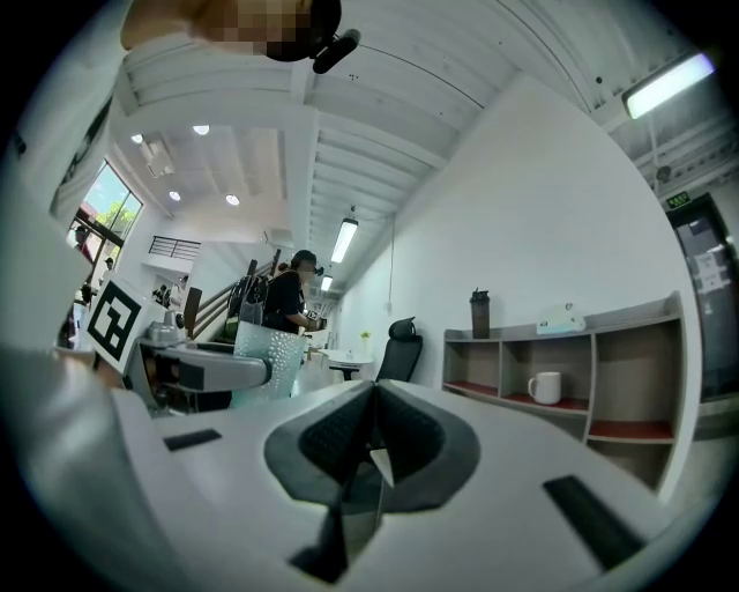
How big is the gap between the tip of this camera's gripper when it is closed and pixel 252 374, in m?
0.101

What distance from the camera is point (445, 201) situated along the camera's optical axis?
121.6 cm

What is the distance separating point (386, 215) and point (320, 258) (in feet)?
6.493

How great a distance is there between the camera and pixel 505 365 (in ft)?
1.697

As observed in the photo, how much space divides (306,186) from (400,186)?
3.360 ft

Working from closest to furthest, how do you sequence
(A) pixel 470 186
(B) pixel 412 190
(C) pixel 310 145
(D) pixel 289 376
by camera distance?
(D) pixel 289 376 → (A) pixel 470 186 → (C) pixel 310 145 → (B) pixel 412 190

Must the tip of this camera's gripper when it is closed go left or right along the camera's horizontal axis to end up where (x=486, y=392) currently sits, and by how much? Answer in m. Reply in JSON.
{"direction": "right", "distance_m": 0.461}

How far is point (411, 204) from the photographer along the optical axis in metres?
1.784

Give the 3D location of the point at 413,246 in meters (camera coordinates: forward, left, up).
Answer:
(1.584, -0.380, 0.441)

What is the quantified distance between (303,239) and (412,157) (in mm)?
1989

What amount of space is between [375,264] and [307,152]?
5.618ft

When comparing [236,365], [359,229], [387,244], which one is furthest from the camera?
[359,229]

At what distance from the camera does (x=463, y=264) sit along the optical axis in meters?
0.962

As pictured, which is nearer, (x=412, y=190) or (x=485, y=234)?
(x=485, y=234)

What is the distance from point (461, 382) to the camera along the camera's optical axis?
0.758 m

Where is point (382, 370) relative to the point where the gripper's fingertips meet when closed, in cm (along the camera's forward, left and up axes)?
(125.4, -8.3, -57.5)

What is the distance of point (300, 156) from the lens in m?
1.239

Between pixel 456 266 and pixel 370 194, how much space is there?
1502 mm

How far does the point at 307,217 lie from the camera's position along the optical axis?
2169mm

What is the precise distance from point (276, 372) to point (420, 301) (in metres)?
1.263

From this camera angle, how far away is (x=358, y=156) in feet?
4.823

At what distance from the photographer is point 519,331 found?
1.890 ft

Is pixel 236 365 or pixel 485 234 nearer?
pixel 236 365

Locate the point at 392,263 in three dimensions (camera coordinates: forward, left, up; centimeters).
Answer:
(203.6, -22.0, 36.4)

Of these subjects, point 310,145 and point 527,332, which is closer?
point 527,332

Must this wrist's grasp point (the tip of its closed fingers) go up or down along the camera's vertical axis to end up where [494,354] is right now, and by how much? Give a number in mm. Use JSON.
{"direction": "down", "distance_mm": 217}

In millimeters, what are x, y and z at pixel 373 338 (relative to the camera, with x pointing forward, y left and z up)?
(2132, -1, -552)
